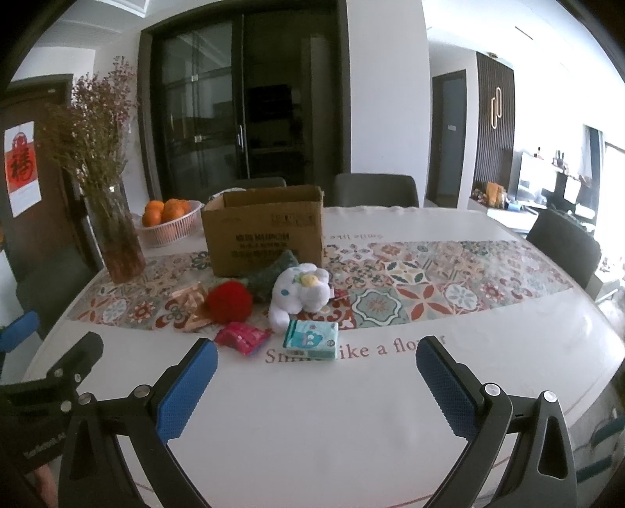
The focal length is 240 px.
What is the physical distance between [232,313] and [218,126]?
64.55 inches

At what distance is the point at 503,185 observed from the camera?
2313mm

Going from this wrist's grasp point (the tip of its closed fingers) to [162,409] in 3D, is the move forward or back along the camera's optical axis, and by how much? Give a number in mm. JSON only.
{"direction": "back", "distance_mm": 72}

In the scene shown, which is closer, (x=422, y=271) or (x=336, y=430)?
(x=336, y=430)

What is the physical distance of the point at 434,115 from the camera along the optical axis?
2715 millimetres

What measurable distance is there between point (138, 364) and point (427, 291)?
1.760 feet

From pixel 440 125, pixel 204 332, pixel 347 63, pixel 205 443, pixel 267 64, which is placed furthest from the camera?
pixel 440 125

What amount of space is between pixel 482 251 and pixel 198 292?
2.329 feet

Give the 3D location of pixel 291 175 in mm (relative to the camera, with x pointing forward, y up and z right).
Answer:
(1778, 729, -195)

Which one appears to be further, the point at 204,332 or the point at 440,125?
the point at 440,125

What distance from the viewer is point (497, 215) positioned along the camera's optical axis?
2.12 m

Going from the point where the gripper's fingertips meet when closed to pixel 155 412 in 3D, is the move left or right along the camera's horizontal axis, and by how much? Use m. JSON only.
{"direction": "left", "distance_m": 0.053}

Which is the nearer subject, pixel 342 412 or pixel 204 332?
pixel 342 412

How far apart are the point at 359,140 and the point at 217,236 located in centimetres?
138.2

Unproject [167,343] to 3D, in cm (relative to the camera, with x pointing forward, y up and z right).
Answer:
(33.2, -12.3, -24.7)

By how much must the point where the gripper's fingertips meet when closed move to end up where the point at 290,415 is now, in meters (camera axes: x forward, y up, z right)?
(0.117, -0.137, -0.031)

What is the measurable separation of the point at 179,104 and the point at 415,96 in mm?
1725

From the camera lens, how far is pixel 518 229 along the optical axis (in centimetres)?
219.0

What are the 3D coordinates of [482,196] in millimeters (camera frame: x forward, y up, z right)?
(2219, 845, 1935)

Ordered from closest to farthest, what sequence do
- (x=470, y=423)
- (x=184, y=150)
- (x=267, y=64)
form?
(x=470, y=423) < (x=267, y=64) < (x=184, y=150)

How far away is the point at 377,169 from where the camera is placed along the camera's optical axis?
1.56m

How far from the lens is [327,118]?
155.1cm

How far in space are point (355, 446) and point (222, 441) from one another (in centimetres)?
15.2

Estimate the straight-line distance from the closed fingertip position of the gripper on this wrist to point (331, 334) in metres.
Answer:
0.20

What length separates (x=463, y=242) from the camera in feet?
2.02

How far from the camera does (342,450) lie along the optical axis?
0.21 metres

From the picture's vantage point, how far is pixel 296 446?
0.697 feet
